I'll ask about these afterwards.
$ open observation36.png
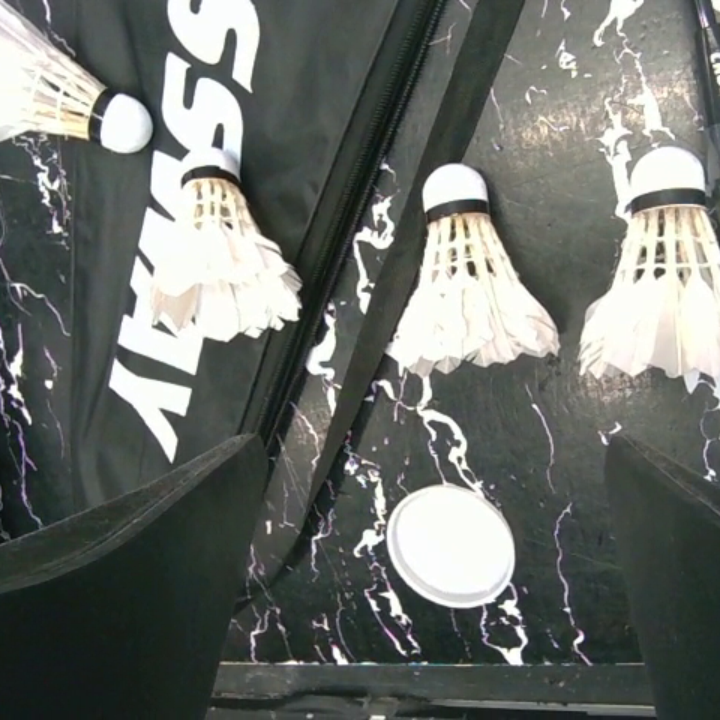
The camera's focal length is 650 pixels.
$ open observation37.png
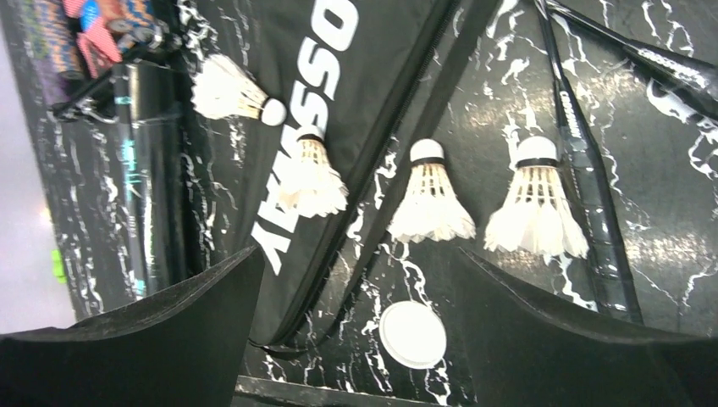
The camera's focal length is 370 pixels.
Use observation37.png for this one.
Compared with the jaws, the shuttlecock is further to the right in the image.
